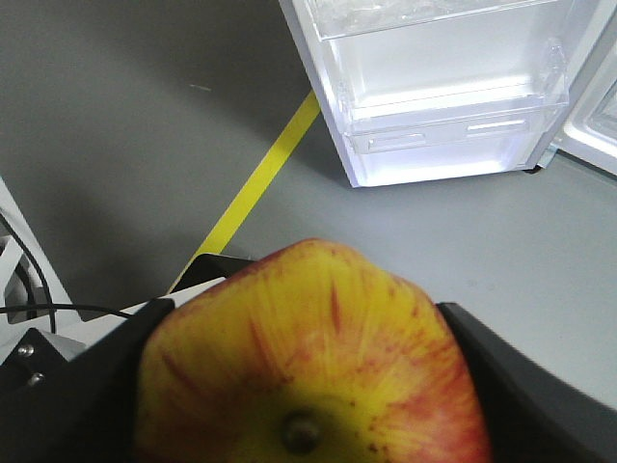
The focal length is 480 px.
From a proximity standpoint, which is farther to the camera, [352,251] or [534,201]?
[534,201]

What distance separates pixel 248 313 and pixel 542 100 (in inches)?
25.63

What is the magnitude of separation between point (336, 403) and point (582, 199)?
3.551ft

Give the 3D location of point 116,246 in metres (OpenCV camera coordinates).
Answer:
(-0.473, 0.078, 1.199)

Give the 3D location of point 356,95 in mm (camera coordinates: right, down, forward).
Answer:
(64, -153, 615)

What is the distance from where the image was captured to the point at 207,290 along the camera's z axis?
0.332ft

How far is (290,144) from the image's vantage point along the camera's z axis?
1182 millimetres

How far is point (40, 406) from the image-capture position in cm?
7.6

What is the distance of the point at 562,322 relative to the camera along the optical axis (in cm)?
93.7

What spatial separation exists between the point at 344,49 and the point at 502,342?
472 mm

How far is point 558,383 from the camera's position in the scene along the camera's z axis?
0.277 ft

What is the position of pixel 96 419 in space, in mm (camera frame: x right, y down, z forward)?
(-33, 32, 76)

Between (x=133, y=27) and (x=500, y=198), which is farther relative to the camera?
(x=133, y=27)

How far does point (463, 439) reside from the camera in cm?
8.5

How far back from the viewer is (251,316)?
0.089m

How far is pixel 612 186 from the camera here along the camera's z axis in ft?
3.246

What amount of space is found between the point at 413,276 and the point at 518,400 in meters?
0.973

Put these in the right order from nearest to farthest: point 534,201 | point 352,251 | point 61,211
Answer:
1. point 352,251
2. point 534,201
3. point 61,211

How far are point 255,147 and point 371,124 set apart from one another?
0.577 m

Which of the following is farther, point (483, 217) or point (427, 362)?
point (483, 217)

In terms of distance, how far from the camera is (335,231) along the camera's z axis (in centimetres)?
109.1

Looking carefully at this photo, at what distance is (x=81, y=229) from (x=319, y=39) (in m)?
0.973

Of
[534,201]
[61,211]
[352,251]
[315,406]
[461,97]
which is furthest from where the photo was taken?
[61,211]
